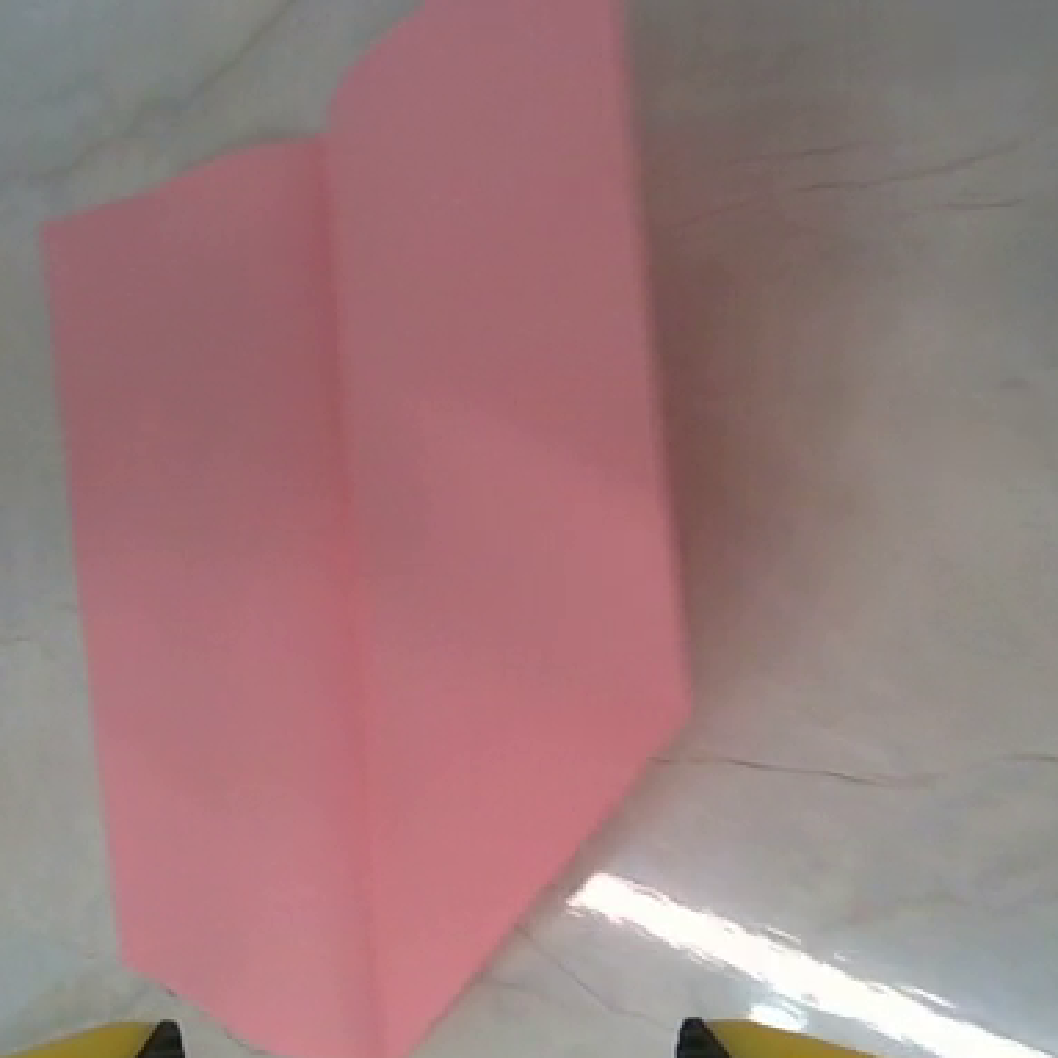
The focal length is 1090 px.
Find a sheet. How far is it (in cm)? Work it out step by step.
Position in the image: (371, 609)
Edges: (329, 123), (428, 1026)
Span in pixels = sqrt((428 - 329)**2 + (1026 - 123)**2) = 908 px
True span ~ 18.5 cm
Distance = focal length * true span / span in pixels = 1090 * 18.5 / 908 = 22.2 cm
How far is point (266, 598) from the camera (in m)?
0.24
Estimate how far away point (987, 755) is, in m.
0.16
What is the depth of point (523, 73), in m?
0.18
